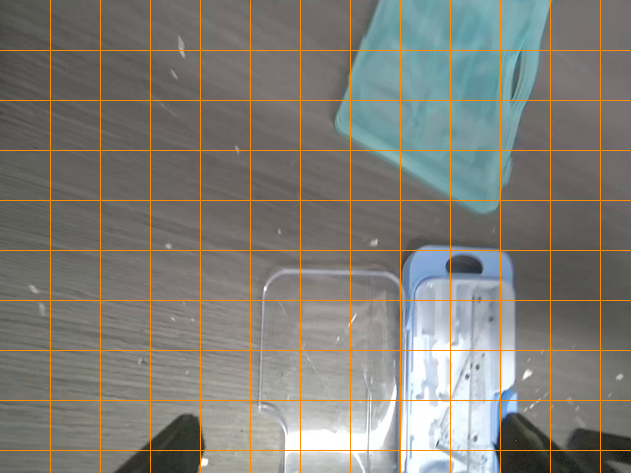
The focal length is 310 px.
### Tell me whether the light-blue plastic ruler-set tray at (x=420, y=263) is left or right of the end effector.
right

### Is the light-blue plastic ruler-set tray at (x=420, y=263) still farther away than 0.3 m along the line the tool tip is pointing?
no

